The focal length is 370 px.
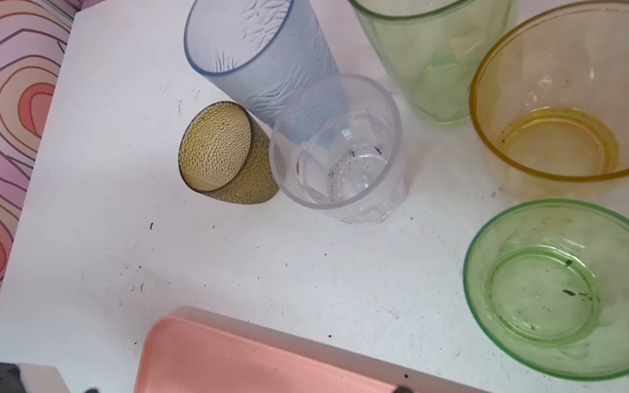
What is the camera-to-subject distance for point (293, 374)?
0.959ft

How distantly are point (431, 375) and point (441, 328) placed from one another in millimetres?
30

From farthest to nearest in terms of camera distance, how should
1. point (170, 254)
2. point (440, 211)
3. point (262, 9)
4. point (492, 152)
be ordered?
1. point (170, 254)
2. point (440, 211)
3. point (262, 9)
4. point (492, 152)

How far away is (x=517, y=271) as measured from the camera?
26.4cm

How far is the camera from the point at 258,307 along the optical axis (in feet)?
1.05

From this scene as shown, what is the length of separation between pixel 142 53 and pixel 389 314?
1.446 ft

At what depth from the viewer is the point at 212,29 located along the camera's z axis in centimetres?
25.4

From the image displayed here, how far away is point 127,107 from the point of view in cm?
46.1

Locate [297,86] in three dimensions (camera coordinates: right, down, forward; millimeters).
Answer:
(-14, -68, 244)

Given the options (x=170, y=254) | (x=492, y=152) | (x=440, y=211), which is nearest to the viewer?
(x=492, y=152)

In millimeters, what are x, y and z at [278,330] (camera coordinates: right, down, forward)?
(-33, 106, 309)

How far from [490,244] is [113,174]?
0.42 metres

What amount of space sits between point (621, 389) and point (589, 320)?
0.04m

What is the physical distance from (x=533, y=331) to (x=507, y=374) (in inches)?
1.15

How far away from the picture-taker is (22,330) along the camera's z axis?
17.07 inches

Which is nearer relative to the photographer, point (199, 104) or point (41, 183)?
point (199, 104)

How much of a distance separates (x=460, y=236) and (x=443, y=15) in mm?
153

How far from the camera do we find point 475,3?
0.17 meters

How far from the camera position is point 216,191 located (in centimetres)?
27.1

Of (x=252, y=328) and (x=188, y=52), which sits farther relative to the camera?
(x=252, y=328)

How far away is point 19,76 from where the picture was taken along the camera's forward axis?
0.55 meters

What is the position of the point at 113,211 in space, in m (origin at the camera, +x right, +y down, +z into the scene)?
(-0.252, 0.018, 0.421)

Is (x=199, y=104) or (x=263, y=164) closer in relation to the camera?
(x=263, y=164)
